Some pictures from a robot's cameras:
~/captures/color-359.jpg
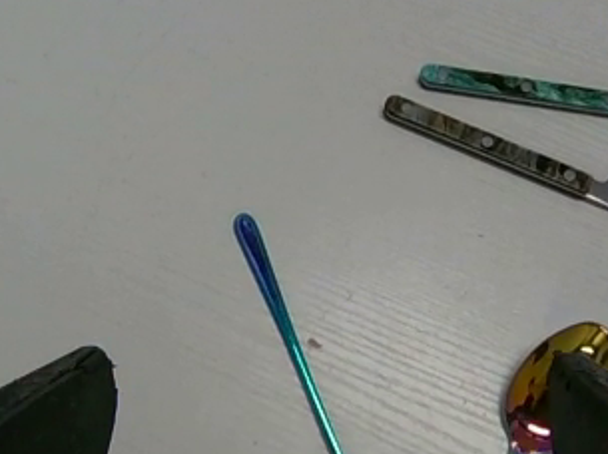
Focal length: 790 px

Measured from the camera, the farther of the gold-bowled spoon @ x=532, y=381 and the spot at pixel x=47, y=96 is the spot at pixel x=47, y=96.
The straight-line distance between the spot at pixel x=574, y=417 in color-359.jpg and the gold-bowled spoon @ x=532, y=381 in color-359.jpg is 23.4 centimeters.
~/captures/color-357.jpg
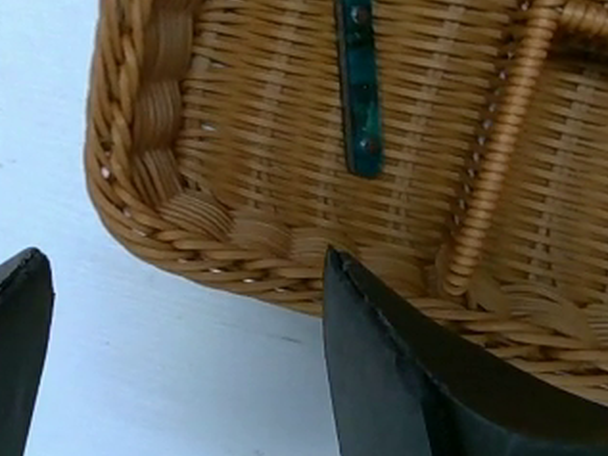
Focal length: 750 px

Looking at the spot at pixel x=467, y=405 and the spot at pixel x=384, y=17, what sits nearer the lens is the spot at pixel x=467, y=405.
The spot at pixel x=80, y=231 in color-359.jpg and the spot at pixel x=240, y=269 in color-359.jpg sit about 8.2 centimeters from each other.
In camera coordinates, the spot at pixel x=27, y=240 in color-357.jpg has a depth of 30.7 centimeters.
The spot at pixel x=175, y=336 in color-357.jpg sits 30.9 centimeters from the camera.
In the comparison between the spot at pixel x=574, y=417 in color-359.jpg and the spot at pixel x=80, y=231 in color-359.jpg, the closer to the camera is the spot at pixel x=574, y=417 in color-359.jpg.
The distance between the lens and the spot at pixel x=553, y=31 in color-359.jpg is 44.0 centimeters.
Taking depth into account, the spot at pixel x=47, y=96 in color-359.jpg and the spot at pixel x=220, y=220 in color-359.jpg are 11.7 centimeters apart.
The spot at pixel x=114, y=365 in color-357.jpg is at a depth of 31.4 centimeters.
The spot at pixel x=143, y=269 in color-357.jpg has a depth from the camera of 30.5 centimeters.
